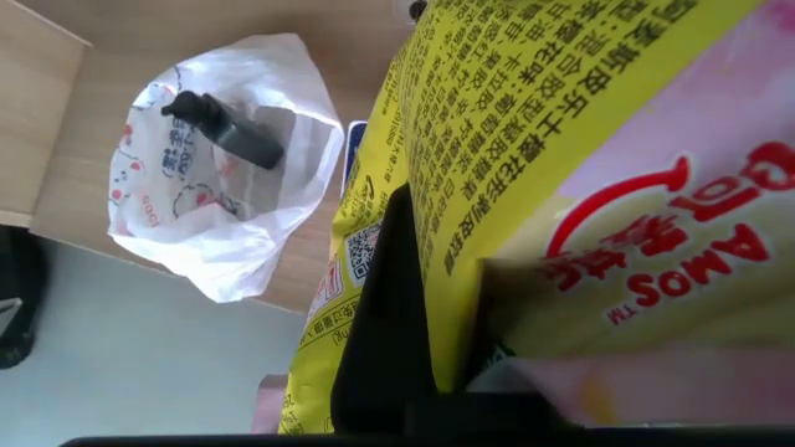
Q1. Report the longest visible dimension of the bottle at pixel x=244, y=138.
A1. About 5.2 in.

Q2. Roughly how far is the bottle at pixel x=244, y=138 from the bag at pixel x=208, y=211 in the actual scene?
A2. About 4.4 in.

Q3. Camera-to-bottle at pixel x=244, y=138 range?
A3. About 17.5 in.

